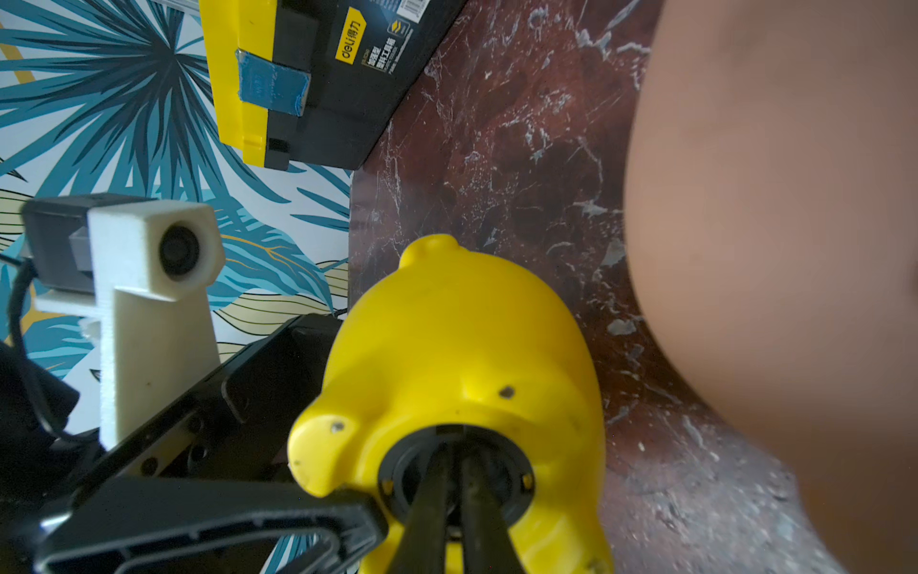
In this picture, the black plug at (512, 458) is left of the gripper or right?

right

